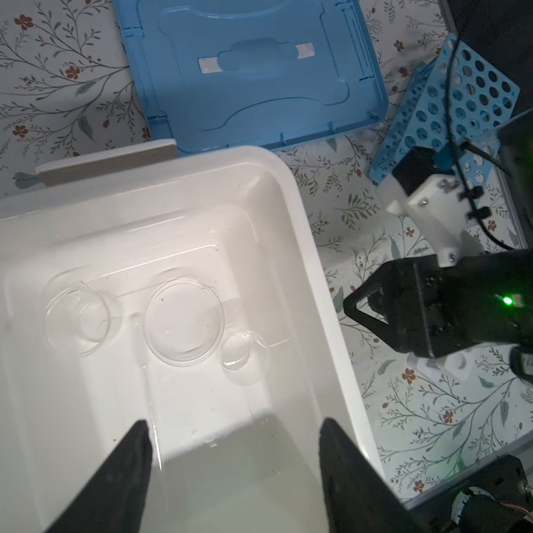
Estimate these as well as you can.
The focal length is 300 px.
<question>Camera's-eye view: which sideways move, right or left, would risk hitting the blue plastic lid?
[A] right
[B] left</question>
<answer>[A] right</answer>
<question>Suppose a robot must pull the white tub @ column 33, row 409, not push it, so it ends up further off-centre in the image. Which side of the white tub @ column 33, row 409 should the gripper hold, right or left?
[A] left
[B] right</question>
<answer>[A] left</answer>
